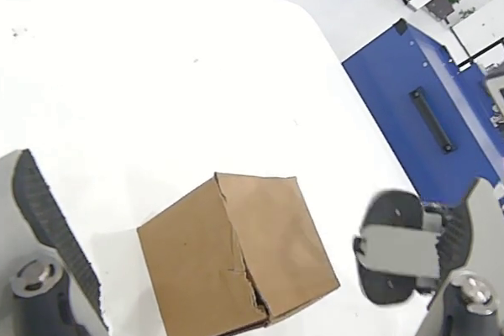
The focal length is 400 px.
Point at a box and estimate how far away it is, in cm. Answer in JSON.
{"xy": [233, 257], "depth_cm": 21.5}
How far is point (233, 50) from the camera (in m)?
0.480
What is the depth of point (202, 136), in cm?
35.9
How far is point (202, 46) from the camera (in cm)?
43.4
